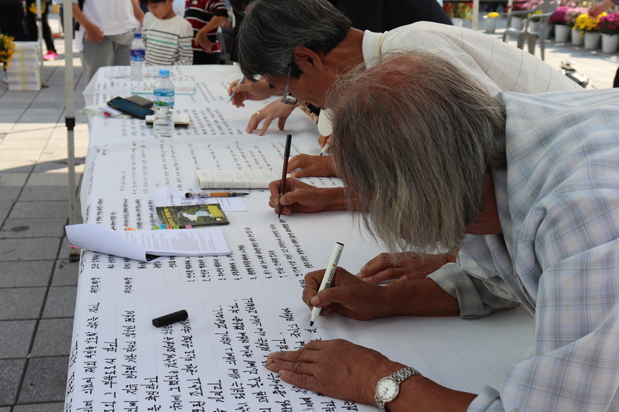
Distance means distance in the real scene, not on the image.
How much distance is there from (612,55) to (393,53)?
1042 cm

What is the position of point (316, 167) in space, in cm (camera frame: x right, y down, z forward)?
(2, -13, 208)

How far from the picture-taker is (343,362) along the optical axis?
1025mm

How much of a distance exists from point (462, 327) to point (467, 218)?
1.27ft

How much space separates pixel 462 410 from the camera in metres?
0.90

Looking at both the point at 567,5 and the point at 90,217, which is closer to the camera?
the point at 90,217

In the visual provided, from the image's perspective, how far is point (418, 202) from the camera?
90 centimetres

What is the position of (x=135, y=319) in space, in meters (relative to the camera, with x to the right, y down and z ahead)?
(-0.33, 0.22, 1.20)

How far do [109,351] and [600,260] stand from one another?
0.79 meters

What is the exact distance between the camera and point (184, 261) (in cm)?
146

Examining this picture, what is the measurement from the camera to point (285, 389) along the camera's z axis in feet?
3.38

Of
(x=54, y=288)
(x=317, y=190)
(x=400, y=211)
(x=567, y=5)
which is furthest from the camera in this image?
(x=567, y=5)

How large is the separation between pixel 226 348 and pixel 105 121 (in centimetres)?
184

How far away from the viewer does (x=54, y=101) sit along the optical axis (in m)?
6.77

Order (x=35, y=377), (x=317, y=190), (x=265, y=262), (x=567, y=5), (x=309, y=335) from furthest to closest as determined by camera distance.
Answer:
(x=567, y=5) → (x=35, y=377) → (x=317, y=190) → (x=265, y=262) → (x=309, y=335)

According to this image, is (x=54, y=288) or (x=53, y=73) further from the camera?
(x=53, y=73)

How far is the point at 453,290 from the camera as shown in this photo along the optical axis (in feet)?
4.19

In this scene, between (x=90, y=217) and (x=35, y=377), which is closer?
(x=90, y=217)

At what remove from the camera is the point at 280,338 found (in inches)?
46.1

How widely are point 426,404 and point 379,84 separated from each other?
0.48 m

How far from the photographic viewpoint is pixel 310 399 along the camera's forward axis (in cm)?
101

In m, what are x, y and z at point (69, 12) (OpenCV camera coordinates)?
(-1.06, -0.86, 2.79)

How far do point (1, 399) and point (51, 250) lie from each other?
1.26 metres
